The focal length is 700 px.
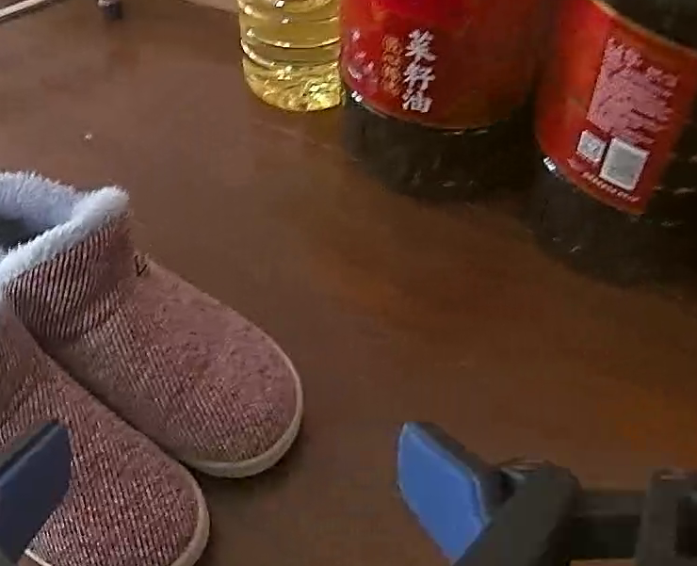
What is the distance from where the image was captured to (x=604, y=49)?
35.6 centimetres

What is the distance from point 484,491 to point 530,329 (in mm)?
388

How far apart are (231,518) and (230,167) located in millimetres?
284

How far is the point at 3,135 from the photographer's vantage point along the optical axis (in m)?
0.58

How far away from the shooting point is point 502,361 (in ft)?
1.49

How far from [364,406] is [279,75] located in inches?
11.23

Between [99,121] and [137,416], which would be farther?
[99,121]

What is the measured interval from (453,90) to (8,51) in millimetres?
497

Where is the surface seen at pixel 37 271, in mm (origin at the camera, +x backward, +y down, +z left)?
(-327, -5, 155)

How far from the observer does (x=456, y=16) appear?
15.37 inches

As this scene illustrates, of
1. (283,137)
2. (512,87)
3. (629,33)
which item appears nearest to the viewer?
(629,33)

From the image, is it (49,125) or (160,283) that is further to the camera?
(49,125)

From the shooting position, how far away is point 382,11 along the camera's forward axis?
0.41 metres

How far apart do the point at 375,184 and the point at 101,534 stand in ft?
1.09

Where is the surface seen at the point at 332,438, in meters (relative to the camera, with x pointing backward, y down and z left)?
(-0.420, 0.094, 0.008)

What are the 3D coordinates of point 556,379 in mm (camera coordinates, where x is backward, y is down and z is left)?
(-447, 63, -138)

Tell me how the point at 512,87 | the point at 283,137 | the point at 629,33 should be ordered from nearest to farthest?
the point at 629,33 → the point at 512,87 → the point at 283,137

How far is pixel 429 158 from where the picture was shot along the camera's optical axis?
1.617 feet

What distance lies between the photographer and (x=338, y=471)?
40.8 centimetres

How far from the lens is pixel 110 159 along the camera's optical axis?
1.828 ft

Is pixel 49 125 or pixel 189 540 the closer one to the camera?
pixel 189 540

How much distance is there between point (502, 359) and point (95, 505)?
0.882ft

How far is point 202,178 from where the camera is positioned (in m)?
0.55
